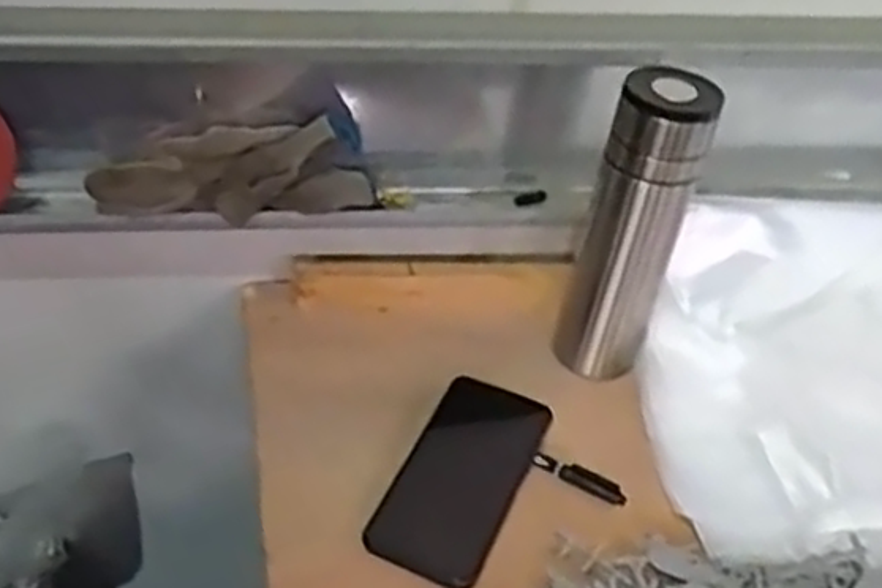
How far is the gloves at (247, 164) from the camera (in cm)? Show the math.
Opposite edges: (88, 193), (346, 153)
Physical size ~ 19.5 cm
Size in the image = sqrt((346 - 88)**2 + (193 - 153)**2) = 261 px
Focal length ~ 1010 px
Distance = focal length * physical size / size in the image = 1010 * 19.5 / 261 = 75.5 cm
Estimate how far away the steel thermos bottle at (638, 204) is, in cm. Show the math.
Opposite edges: (681, 69), (591, 378)
Physical size ~ 23.4 cm
Size in the image = sqrt((681 - 591)**2 + (378 - 69)**2) = 322 px
Distance = focal length * physical size / size in the image = 1010 * 23.4 / 322 = 73.4 cm
